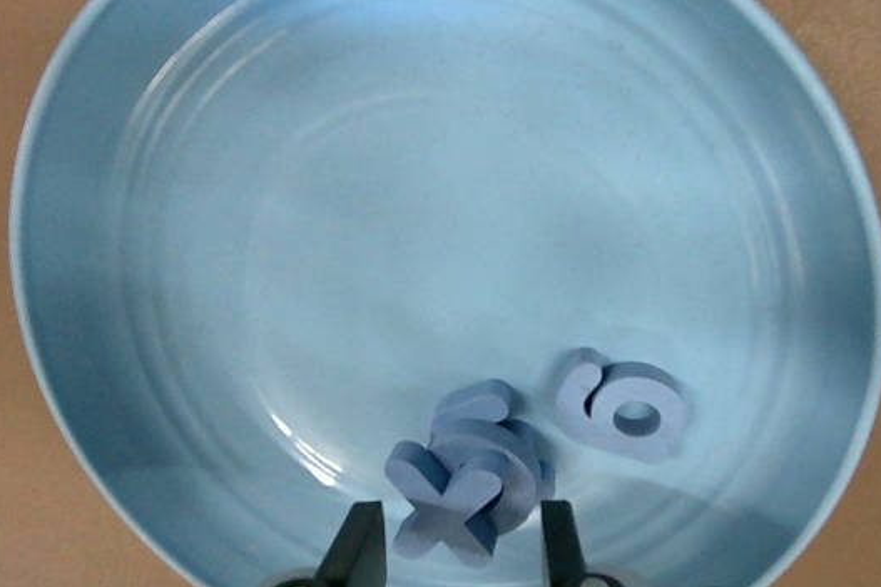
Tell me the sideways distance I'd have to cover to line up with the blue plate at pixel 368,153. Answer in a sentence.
The lateral shift required before the jaws line up with the blue plate at pixel 368,153 is 0.021 m left.
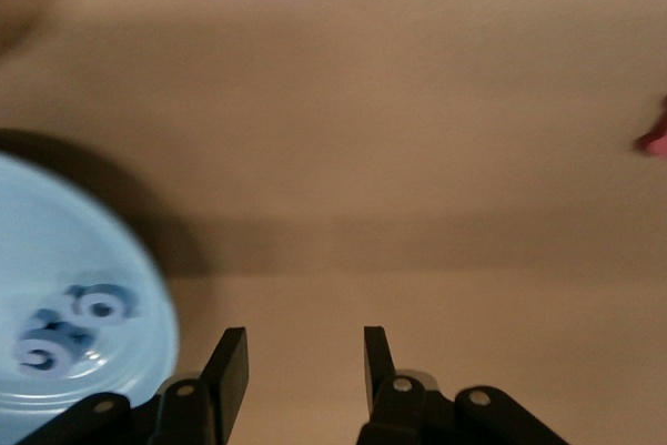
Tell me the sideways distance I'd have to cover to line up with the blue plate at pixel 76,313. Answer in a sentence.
The lateral shift required before the jaws line up with the blue plate at pixel 76,313 is 0.129 m left.
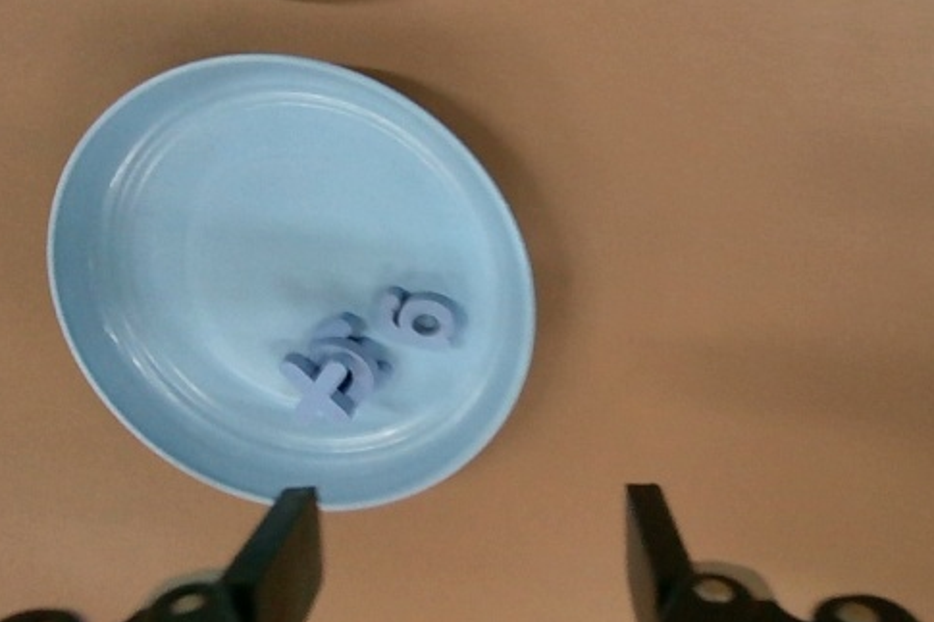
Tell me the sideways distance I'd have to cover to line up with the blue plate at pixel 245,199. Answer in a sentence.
The lateral shift required before the jaws line up with the blue plate at pixel 245,199 is 0.101 m left.
